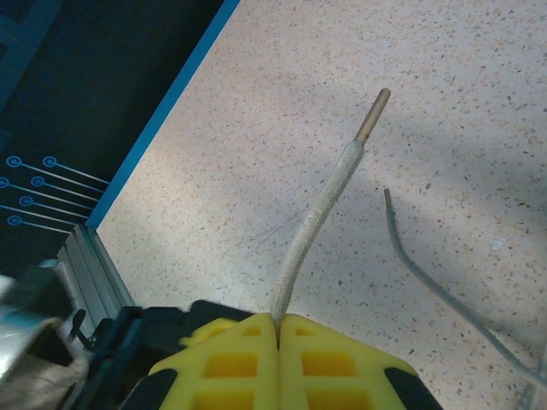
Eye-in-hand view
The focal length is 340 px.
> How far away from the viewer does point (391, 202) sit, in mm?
It's roughly 277 mm from the lens.
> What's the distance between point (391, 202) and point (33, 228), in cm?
roughly 55.5 cm
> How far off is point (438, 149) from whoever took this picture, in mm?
Maybe 268 mm.
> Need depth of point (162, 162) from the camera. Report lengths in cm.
Point (162, 162) sits about 48.7 cm away.
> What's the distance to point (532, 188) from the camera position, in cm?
It's roughly 22.5 cm from the lens.
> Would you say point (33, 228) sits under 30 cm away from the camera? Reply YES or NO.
NO
